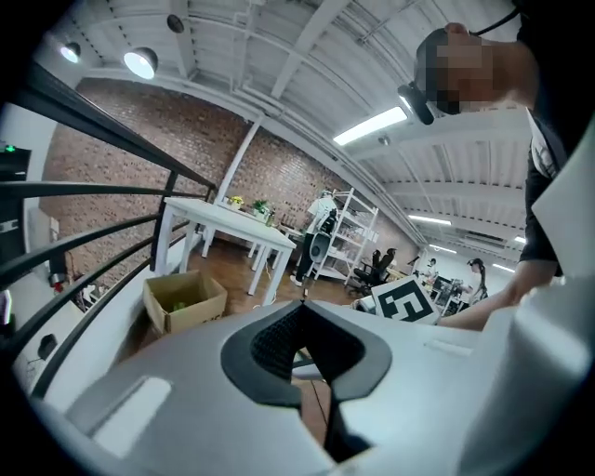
The estimated depth of point (211, 335) from the camera is 5.6 centimetres.
Point (295, 314) has a depth from the camera of 9.2 centimetres.
In this image, the depth of point (261, 318) is roughly 7.7 centimetres.
